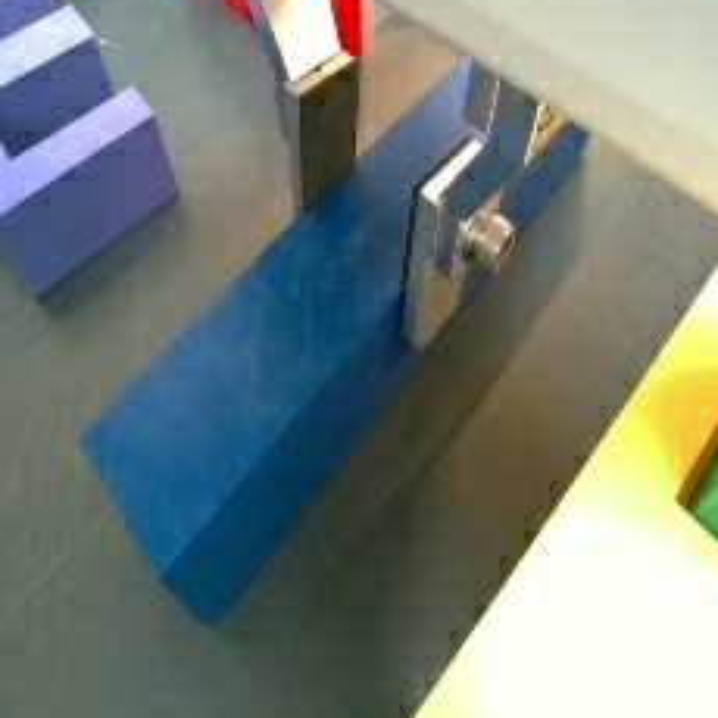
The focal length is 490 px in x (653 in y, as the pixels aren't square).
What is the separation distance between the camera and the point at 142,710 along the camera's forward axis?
12.3 cm

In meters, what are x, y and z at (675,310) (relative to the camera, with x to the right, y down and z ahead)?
(0.110, -0.013, 0.172)

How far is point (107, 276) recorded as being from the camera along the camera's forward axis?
0.190 m

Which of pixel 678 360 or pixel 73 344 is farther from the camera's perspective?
pixel 73 344

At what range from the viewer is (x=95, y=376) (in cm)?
16.9

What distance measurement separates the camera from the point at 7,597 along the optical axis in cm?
13.6

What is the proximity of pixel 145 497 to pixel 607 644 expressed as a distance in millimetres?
101

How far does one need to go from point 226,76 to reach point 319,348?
0.163 m

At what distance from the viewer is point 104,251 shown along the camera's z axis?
0.196 metres

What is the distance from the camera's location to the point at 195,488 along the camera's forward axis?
120 millimetres

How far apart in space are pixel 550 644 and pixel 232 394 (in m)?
0.089

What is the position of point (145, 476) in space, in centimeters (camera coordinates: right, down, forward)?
(-5.4, 2.2, 12.1)

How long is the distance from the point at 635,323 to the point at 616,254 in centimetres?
2.5

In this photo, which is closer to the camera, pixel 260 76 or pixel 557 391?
pixel 557 391

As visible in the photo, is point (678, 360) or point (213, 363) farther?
point (213, 363)

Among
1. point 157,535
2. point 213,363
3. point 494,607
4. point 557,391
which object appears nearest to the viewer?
point 494,607

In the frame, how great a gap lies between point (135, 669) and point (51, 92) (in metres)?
0.192

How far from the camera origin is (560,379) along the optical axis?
0.162 meters

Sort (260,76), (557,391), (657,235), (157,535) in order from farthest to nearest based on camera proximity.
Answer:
(260,76) → (657,235) → (557,391) → (157,535)

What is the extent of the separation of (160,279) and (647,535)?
170 millimetres

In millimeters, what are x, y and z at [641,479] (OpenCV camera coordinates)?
(51, 16, 90)

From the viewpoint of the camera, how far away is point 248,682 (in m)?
0.125

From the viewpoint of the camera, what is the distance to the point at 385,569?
0.449 feet
